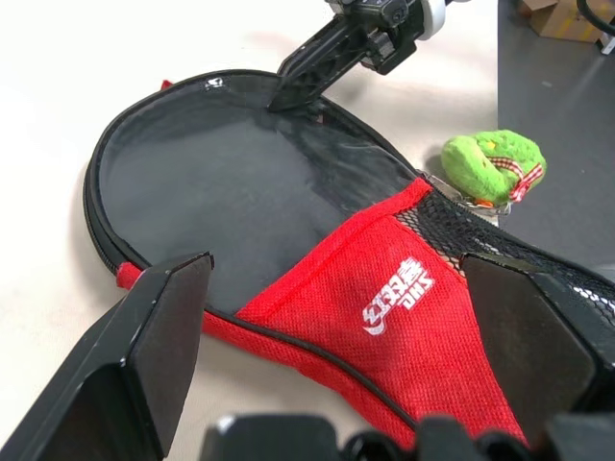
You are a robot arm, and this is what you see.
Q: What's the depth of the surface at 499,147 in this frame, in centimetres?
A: 24.0
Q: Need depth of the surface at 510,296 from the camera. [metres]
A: 0.081
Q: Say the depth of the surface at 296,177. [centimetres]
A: 22.1
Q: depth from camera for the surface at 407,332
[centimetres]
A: 15.7
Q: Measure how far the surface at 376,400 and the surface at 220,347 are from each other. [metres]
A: 0.067
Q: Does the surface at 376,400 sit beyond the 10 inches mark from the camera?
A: no
